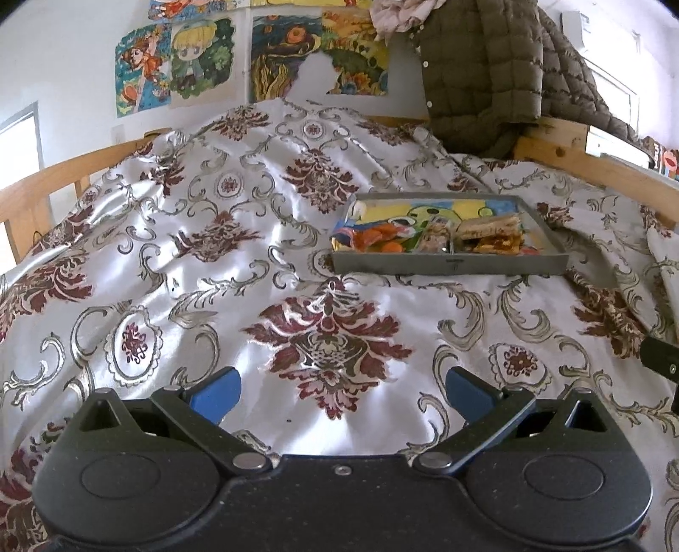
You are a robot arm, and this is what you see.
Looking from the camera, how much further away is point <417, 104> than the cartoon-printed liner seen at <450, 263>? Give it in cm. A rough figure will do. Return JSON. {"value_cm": 69}
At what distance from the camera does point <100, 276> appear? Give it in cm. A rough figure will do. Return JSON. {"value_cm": 30}
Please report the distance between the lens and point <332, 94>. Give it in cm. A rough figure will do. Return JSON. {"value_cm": 104}
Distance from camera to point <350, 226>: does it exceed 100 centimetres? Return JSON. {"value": false}
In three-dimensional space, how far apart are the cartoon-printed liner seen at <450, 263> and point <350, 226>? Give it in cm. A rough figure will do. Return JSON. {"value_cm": 18}
